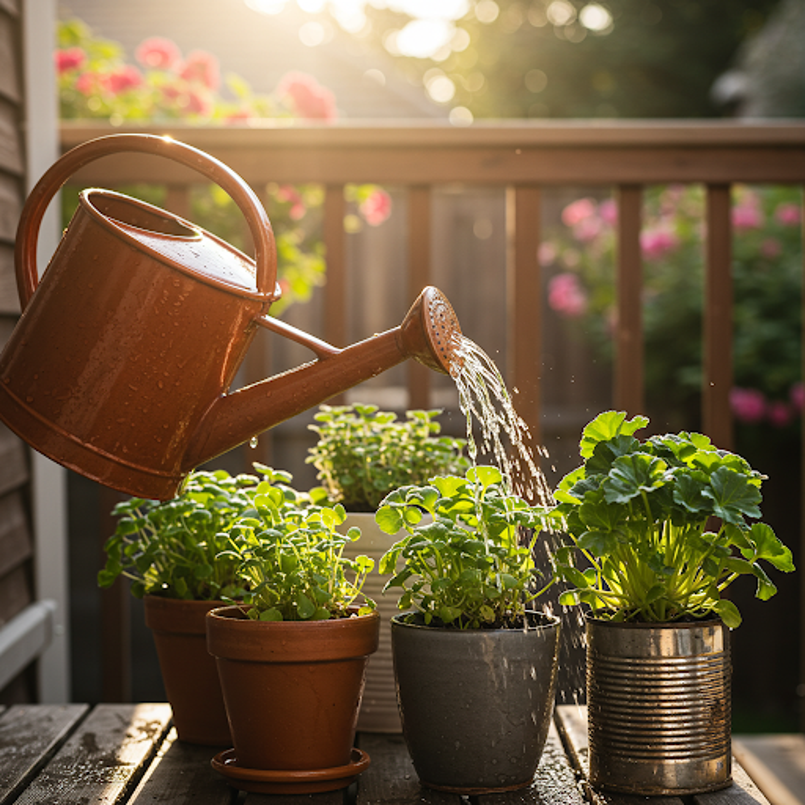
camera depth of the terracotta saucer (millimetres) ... 1043
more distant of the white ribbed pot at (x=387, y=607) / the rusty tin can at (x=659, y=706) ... white ribbed pot
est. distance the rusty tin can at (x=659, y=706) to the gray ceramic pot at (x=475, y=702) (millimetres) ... 129
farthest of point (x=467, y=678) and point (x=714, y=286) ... point (x=714, y=286)
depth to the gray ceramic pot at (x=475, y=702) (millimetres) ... 1032
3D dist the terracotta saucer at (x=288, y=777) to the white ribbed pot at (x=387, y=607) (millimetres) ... 191
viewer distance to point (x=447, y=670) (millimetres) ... 1032
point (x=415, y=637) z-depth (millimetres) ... 1040
